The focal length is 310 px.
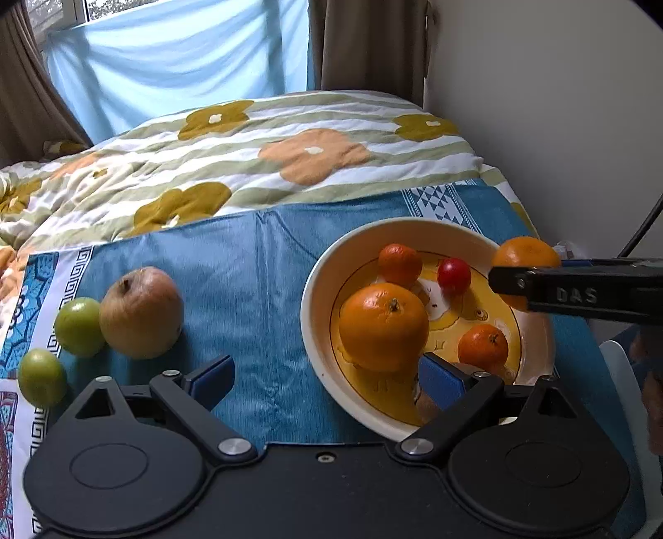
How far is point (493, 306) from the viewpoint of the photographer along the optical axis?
24.8 cm

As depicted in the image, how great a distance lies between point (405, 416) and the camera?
18.5cm

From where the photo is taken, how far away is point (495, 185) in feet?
2.119

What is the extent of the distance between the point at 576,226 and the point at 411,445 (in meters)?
0.910

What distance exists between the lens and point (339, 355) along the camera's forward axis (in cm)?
22.5

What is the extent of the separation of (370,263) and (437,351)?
0.327 feet

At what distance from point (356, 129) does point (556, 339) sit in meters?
0.846

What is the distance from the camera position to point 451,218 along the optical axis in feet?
1.077

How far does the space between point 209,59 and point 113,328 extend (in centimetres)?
147.2

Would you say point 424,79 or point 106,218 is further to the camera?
point 424,79

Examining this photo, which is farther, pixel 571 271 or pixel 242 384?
pixel 242 384

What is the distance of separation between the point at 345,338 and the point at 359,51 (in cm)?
139.5

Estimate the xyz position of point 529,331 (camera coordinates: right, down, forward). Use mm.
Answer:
(171, 37, 218)

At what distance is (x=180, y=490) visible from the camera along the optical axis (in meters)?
0.044

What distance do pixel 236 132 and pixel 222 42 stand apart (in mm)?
680

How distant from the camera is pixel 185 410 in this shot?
75 millimetres

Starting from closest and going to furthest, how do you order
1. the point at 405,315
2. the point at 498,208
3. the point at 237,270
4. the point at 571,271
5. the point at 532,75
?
the point at 571,271 → the point at 405,315 → the point at 237,270 → the point at 498,208 → the point at 532,75

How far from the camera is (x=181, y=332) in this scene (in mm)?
246

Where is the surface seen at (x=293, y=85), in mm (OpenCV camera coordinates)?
(-164, -1012, 1306)

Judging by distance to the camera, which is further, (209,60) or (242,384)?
(209,60)

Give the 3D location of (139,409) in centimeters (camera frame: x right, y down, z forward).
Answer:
(-6.2, 4.0, 8.3)

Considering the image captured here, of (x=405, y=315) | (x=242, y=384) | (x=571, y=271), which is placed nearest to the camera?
(x=571, y=271)

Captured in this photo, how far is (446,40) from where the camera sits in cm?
89.3
